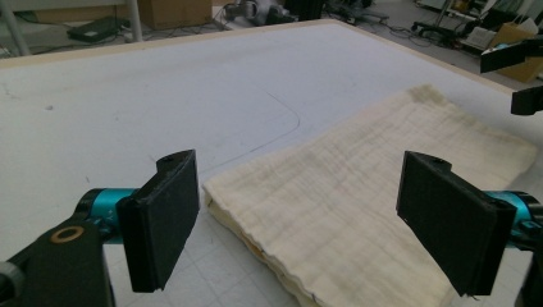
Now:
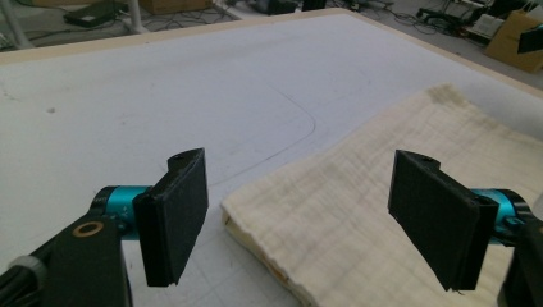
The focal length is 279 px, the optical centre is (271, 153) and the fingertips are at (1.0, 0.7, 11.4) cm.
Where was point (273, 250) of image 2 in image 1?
[249, 226]
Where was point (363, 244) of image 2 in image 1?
[337, 224]
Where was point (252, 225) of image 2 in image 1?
[231, 204]
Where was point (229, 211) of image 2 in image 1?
[210, 191]
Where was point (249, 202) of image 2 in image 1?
[230, 184]
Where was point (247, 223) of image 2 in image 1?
[227, 202]
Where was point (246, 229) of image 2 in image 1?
[225, 207]
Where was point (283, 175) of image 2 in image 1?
[264, 162]
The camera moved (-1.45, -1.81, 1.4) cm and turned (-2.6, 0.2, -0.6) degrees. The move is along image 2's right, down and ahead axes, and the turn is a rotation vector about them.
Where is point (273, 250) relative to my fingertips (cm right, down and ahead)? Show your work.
Same point in image 1: (249, 226)
Lens distortion: small
With the camera's turn undone = (249, 226) rotated by (2.6, -0.2, 0.6) degrees = (248, 212)
Parallax in y = 212 - 250 = -38 px
Pixels from centre = 212 - 153 = 59 px
Depth = (focal length · move down - pixels from centre · move ahead) / parallax = (279 · (-1.81) - 59 · 1.4) / (-38) = (-504.99 - 82.6) / (-38) = -587.59 / (-38) = 15.5 cm
Right of the camera = (x - centre x) · depth / focal length = (273 - 271) · 15.5 / 279 = 0.1 cm
Down from the camera = (y - centre y) · depth / focal length = (250 - 153) · 15.5 / 279 = 5.4 cm
From the fingertips = (right, down, depth) - fingertips = (0.1, 5.4, 15.5) - (1.0, 0.7, 11.4) = (-0.9, 4.7, 4.1) cm
Is that point where the fingertips would close? no
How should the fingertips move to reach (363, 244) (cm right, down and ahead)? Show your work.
Same point in image 1: (337, 224)
Lens distortion: small
With the camera's turn undone = (337, 224) rotated by (2.6, -0.2, 0.6) degrees = (335, 211)
Parallax in y = 211 - 244 = -33 px
Pixels from centre = 211 - 153 = 58 px
Depth = (focal length · move down - pixels from centre · move ahead) / parallax = (279 · (-1.81) - 58 · 1.4) / (-33) = (-504.99 - 81.2) / (-33) = -586.19 / (-33) = 17.8 cm
Right of the camera = (x - centre x) · depth / focal length = (363 - 271) · 17.8 / 279 = 5.9 cm
Down from the camera = (y - centre y) · depth / focal length = (244 - 153) · 17.8 / 279 = 5.8 cm
From the fingertips = (right, down, depth) - fingertips = (5.9, 5.8, 17.8) - (1.0, 0.7, 11.4) = (4.9, 5.1, 6.4) cm
Is that point where the fingertips would close? no
